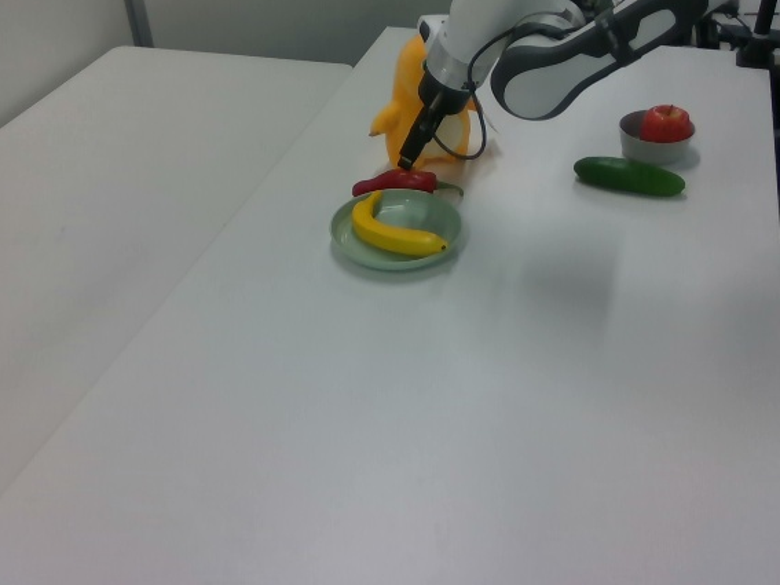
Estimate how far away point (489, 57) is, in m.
1.10
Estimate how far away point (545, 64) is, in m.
0.98
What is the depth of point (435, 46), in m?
1.13
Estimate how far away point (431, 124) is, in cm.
120.0
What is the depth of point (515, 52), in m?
1.01
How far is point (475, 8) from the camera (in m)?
1.04
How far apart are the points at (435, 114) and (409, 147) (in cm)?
6.3
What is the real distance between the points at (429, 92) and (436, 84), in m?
0.02
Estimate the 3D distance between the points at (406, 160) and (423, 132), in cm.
7.5
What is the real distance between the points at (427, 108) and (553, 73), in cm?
24.2
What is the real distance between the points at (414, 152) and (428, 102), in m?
0.08
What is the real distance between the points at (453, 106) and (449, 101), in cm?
1.3
